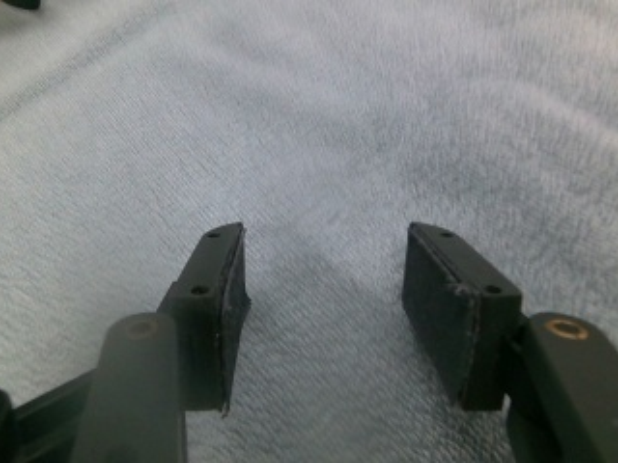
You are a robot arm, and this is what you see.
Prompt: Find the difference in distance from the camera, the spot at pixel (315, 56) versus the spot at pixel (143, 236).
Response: ~3.3 cm.

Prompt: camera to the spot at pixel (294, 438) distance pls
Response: ~11.4 cm.

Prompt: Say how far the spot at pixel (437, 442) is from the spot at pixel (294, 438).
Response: ~3.7 cm.

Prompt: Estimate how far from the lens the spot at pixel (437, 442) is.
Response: ~10.6 cm.

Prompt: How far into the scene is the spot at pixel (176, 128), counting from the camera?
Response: ~17.8 cm.

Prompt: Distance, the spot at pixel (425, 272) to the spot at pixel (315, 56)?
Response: ~13.0 cm.

